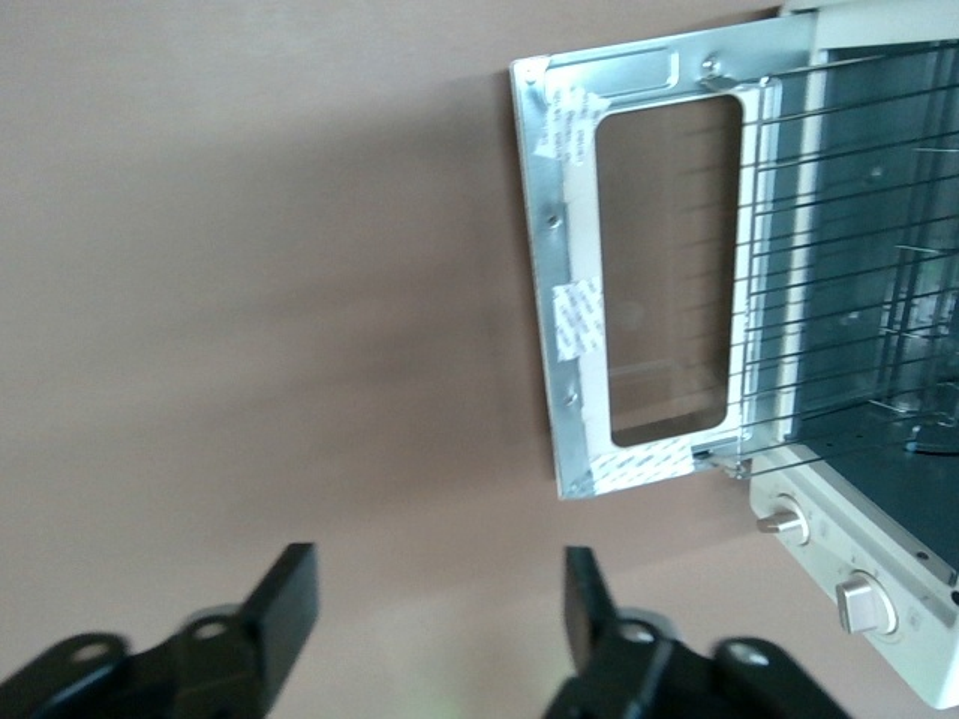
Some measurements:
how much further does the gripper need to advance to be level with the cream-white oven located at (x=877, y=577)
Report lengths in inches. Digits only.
7
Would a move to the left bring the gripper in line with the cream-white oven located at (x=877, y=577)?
no
